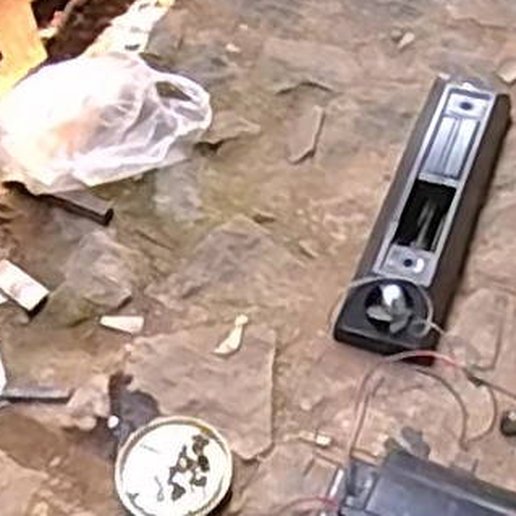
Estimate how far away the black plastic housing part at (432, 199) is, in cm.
115.9
